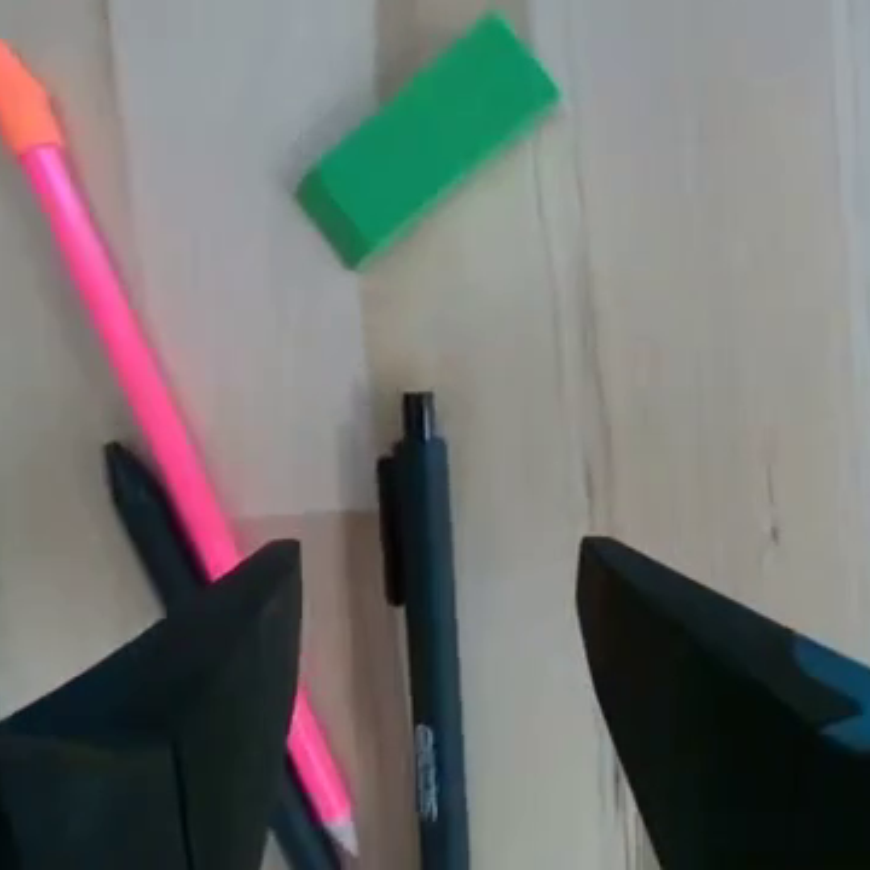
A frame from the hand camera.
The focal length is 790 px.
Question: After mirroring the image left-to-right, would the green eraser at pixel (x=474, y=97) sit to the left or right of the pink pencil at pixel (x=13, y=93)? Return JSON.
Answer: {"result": "left"}

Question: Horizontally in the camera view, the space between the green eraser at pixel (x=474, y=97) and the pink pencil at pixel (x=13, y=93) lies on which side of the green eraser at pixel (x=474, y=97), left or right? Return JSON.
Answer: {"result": "left"}

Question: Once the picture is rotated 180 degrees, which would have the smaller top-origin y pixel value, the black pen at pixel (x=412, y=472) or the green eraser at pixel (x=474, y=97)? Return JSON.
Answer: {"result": "the black pen"}

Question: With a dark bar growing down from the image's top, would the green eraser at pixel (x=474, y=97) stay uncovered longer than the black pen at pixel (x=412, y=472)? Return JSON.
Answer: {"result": "no"}

